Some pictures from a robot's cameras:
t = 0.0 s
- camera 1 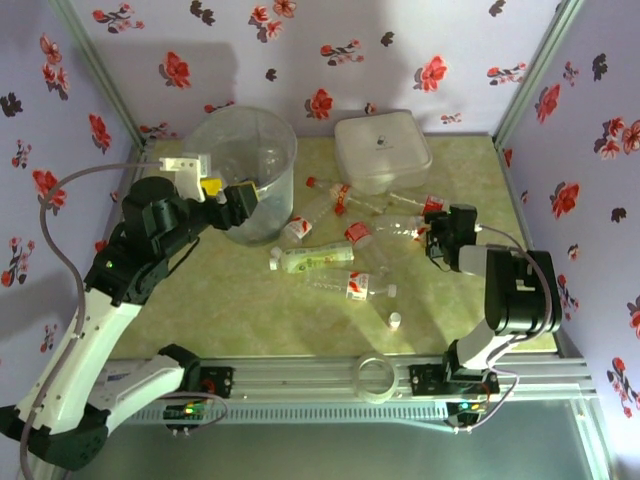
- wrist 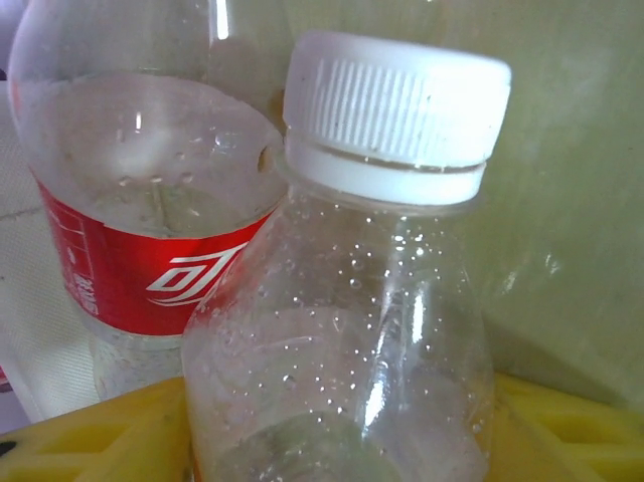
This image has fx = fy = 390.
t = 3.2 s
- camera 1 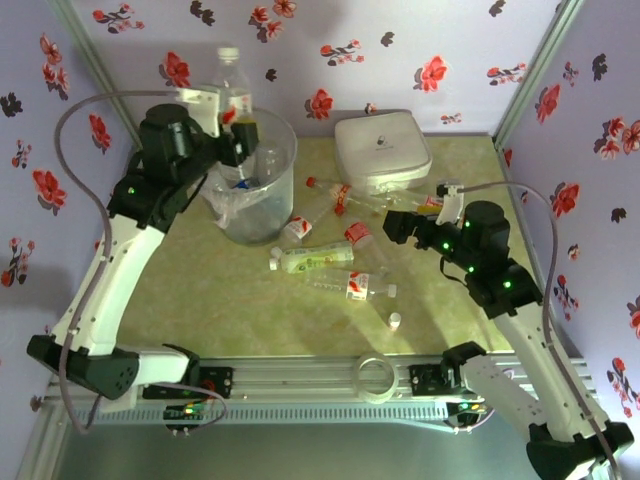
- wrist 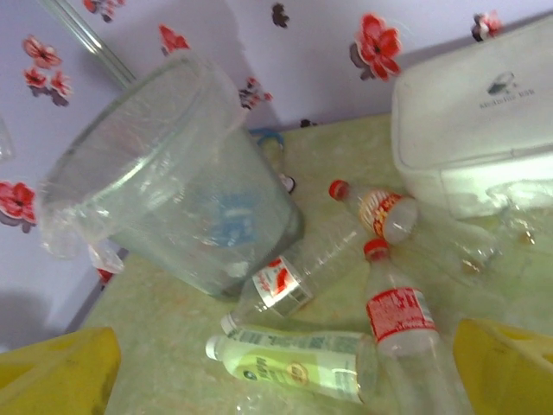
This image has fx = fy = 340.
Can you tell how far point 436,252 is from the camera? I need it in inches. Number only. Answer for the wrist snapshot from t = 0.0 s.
2.9

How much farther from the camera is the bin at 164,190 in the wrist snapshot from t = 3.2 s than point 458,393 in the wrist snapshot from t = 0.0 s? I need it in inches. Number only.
10.4

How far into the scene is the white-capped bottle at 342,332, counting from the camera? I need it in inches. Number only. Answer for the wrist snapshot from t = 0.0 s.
2.6

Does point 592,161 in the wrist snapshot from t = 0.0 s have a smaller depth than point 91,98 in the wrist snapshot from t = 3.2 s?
Yes

